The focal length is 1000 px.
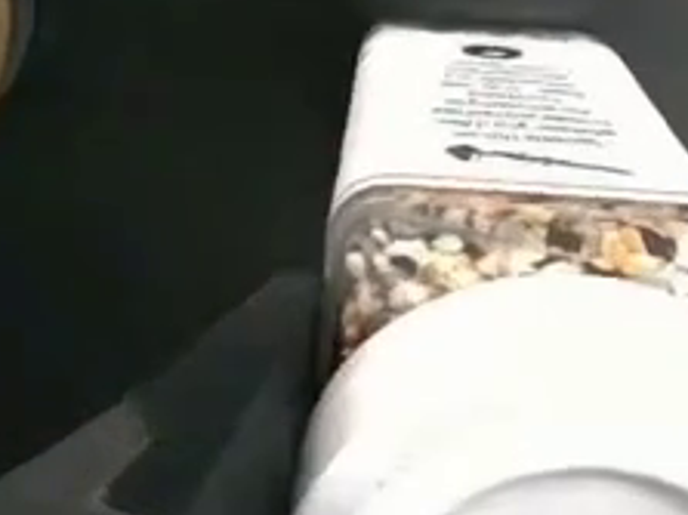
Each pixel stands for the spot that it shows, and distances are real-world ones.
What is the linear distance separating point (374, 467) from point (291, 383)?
0.062 ft

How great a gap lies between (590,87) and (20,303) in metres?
0.110

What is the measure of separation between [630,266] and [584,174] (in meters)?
0.011

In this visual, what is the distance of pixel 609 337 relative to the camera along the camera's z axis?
73mm

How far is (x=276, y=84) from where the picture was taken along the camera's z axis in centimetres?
16.3

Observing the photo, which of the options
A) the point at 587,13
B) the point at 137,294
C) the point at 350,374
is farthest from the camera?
the point at 137,294

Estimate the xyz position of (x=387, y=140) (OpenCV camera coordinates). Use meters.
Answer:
(0.005, -0.012, 0.103)

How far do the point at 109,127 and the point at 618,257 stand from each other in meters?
0.106

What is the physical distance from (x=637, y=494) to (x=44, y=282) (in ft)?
0.438

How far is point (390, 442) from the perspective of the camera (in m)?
0.071

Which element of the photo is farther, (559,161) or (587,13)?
(587,13)

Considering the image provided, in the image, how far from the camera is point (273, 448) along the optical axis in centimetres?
8.4

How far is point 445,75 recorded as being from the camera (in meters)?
0.125

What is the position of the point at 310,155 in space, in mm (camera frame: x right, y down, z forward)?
(-5, -17, 169)

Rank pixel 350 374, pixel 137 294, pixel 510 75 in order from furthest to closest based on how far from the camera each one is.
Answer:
1. pixel 137 294
2. pixel 510 75
3. pixel 350 374

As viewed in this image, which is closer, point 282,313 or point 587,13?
point 282,313

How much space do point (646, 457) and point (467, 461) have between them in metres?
0.012

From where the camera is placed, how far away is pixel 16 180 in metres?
0.173

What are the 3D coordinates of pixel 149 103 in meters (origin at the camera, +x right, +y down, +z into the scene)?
(-0.031, -0.025, 0.166)

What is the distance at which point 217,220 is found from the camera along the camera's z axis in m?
0.175

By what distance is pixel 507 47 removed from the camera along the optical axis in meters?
0.142

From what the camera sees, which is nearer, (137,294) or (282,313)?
(282,313)

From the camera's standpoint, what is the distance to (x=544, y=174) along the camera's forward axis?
0.092 metres
